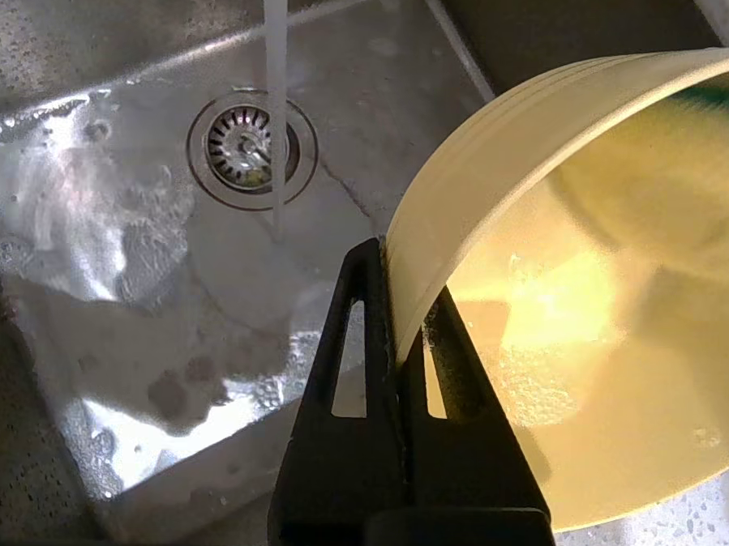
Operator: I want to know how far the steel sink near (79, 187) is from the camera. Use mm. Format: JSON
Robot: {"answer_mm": 464}
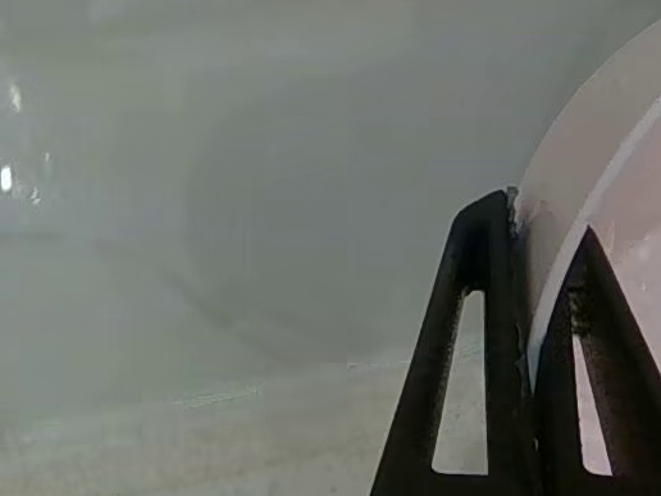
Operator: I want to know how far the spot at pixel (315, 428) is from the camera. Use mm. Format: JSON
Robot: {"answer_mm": 475}
